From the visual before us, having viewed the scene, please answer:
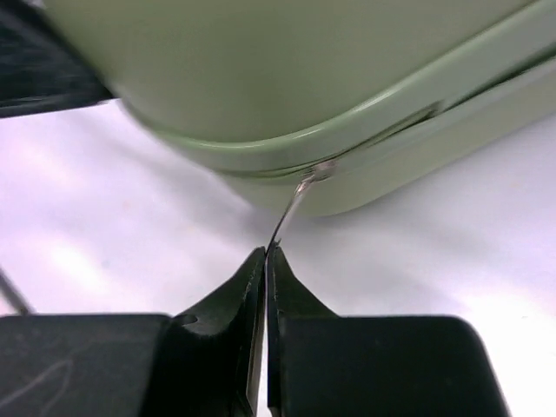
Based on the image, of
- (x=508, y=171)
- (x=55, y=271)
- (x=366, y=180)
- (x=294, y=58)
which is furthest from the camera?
(x=55, y=271)

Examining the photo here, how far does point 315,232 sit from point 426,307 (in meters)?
0.09

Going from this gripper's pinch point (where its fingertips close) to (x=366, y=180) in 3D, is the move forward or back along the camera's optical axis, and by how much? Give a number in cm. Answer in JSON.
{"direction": "forward", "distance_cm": 2.9}

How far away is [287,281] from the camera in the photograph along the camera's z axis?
10.4cm

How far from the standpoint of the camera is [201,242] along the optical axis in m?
0.28

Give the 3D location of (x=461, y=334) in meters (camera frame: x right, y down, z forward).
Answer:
(0.018, 0.012, 0.033)

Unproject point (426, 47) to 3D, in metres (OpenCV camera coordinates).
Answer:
(0.047, -0.050, 0.106)

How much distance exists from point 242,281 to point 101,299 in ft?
0.79

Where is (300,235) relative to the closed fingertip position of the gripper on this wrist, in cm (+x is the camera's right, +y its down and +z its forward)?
(2.2, 0.1, 10.9)

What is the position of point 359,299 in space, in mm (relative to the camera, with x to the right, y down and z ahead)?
(54, 60, 227)

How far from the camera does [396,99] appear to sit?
0.12 meters

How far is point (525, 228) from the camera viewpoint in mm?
209

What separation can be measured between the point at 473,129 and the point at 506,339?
0.12 metres

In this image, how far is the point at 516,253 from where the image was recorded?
0.676 feet

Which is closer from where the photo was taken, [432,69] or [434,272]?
[432,69]

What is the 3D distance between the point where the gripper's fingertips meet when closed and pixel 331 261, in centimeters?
10.5

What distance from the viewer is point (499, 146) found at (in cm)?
23.4

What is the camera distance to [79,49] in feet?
0.38

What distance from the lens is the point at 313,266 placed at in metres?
0.25

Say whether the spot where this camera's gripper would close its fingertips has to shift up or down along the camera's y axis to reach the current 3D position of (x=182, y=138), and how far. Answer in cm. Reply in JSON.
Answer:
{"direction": "up", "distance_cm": 4.7}

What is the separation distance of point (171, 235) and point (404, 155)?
204mm

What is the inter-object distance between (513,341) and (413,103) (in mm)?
157

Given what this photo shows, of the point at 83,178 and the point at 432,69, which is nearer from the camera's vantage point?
the point at 432,69

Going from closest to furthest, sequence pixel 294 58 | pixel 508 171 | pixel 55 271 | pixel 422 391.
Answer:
pixel 422 391, pixel 294 58, pixel 508 171, pixel 55 271

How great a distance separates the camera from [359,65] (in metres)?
0.11

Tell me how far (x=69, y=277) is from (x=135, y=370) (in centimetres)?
33.4

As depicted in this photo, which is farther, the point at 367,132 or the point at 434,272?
the point at 434,272
